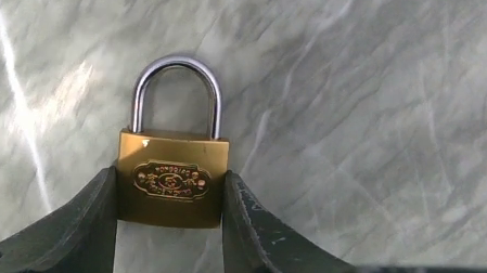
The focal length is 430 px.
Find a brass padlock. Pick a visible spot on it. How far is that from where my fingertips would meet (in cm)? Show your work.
Where the fingertips would meet: pixel (174, 182), depth ≈ 14.9 cm
Brass padlock: pixel (172, 172), depth ≈ 14.2 cm
Ahead = object depth − fingertip depth = 14.2 − 14.9 = -0.7 cm
Right of the fingertips ≈ 0.0 cm
Down from the fingertips ≈ -0.4 cm
Distance = √(ahead² + right² + down²) = √((-0.7)² + 0.0² + (-0.4)²) = 0.8 cm
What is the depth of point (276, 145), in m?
0.152
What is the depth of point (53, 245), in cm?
8.4
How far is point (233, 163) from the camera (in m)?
0.153
